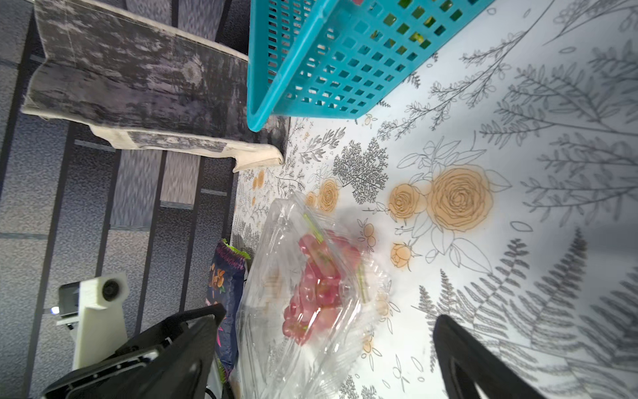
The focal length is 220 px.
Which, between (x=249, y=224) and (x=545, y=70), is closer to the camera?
(x=545, y=70)

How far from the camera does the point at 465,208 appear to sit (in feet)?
0.47

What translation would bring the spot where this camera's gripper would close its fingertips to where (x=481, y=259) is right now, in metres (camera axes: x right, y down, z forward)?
(0.093, -0.019, 0.036)

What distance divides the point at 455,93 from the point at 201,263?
71.6 centimetres

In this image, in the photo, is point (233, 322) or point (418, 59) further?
point (233, 322)

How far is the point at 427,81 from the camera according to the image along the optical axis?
6.94 inches

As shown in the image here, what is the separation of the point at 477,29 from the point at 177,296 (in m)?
0.78

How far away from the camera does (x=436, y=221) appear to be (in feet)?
0.51

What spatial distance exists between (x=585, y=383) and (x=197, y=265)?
0.74 meters

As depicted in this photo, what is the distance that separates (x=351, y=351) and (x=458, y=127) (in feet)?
0.64

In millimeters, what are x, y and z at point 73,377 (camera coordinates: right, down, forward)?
(-188, 124, 169)

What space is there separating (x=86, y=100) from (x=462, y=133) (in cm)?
41.9

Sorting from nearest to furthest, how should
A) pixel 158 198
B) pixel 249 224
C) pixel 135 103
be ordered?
pixel 135 103 < pixel 249 224 < pixel 158 198

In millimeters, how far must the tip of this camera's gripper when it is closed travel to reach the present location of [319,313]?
122

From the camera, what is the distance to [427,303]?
15.5cm

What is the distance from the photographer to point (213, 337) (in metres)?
0.10

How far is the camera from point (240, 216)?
582 mm

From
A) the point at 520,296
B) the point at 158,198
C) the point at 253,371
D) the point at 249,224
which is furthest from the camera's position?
the point at 158,198

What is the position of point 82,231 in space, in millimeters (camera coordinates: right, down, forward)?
(-562, 66, 523)

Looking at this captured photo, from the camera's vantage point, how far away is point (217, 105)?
1.201 ft

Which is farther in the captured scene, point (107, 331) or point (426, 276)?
point (107, 331)

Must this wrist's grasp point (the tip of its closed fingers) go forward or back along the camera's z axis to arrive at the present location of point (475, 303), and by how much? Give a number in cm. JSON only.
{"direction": "forward", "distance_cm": 3.6}

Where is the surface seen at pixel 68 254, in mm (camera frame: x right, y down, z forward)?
(-579, 114, 511)

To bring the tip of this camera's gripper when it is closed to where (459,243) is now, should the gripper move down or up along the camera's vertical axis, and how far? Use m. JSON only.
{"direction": "up", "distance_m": 0.026}

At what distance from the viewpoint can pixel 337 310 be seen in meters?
0.20

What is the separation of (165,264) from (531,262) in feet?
2.44

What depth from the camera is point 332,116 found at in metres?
0.21
